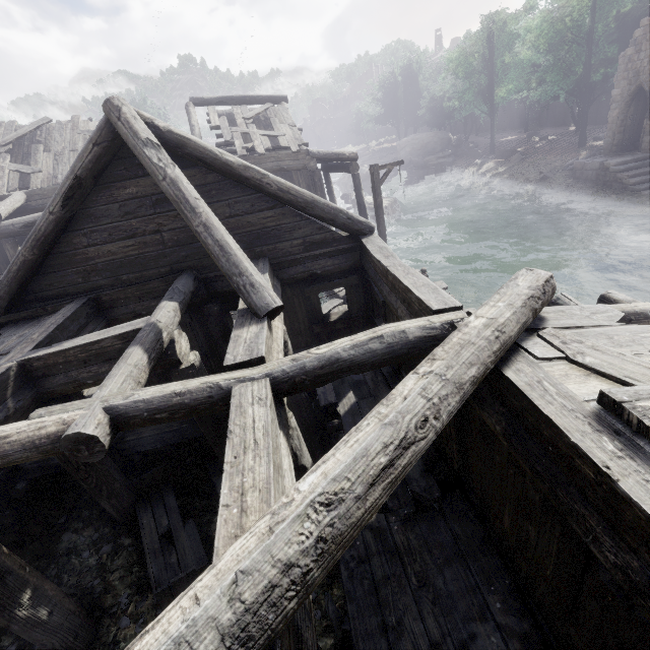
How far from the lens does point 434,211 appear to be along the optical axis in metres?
28.4

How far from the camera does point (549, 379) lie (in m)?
2.69

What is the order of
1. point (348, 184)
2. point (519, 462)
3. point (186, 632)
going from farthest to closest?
point (348, 184) → point (519, 462) → point (186, 632)

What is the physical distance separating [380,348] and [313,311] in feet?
16.6

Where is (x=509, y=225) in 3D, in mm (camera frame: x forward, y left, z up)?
(21734, -12327, 6622)

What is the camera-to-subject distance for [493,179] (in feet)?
98.8

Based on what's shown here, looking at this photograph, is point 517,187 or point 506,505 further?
point 517,187

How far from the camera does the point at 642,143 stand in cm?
2094

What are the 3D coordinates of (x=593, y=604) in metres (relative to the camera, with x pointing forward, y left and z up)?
(2.42, -2.00, -2.09)

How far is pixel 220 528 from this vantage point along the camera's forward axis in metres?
2.12

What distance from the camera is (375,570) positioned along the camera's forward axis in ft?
14.3

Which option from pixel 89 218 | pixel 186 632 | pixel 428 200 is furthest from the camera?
pixel 428 200

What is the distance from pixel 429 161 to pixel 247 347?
44.5 m

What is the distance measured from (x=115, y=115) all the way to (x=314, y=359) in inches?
215

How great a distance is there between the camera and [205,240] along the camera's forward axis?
4.85 metres

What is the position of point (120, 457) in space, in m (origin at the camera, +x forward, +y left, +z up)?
(6.88, 4.33, -2.80)

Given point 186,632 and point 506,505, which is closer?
point 186,632

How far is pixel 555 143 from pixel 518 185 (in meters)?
9.66

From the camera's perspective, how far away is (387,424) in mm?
2119

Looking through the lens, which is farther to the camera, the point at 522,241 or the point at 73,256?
the point at 522,241

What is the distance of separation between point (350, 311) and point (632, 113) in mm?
27323

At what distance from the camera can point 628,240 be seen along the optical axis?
16500 millimetres

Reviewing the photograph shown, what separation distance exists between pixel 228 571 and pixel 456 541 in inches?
162
